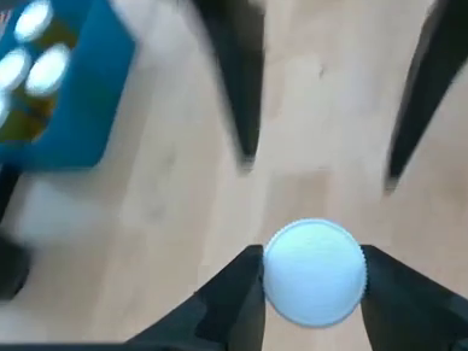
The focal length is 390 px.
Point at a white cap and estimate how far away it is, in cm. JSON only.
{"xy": [314, 253], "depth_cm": 9.3}
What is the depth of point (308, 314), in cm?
9.1
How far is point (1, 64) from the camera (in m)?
0.38
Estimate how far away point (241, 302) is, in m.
0.07
